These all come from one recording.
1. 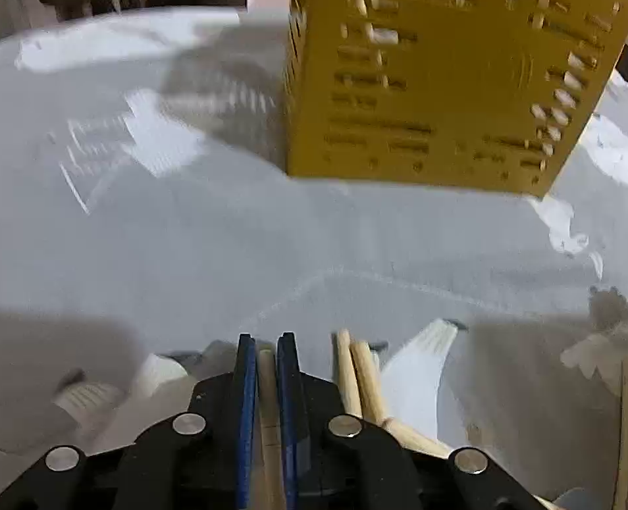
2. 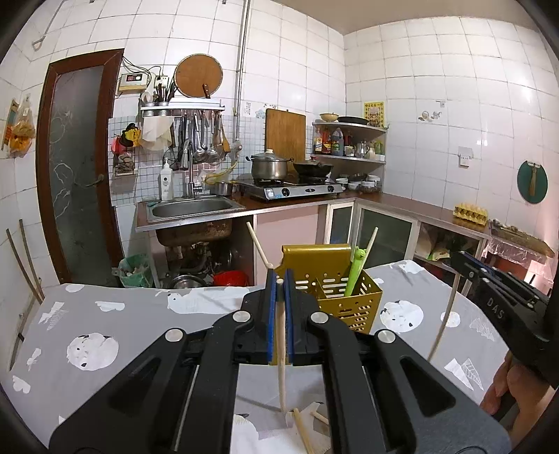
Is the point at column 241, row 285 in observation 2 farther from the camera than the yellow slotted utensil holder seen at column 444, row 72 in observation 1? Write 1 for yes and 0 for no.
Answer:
1
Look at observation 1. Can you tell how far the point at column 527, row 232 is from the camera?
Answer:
185 millimetres
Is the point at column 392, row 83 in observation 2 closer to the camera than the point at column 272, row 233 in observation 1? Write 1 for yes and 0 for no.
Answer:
0
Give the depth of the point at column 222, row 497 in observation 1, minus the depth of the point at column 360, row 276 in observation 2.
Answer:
-254 millimetres
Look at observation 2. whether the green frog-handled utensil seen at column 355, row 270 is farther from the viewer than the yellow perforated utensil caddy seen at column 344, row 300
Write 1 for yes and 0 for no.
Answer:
1
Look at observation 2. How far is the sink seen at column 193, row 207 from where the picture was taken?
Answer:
1172 millimetres
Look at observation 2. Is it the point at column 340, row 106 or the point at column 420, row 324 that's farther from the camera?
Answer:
the point at column 340, row 106
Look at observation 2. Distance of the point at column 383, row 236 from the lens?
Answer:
1489 millimetres
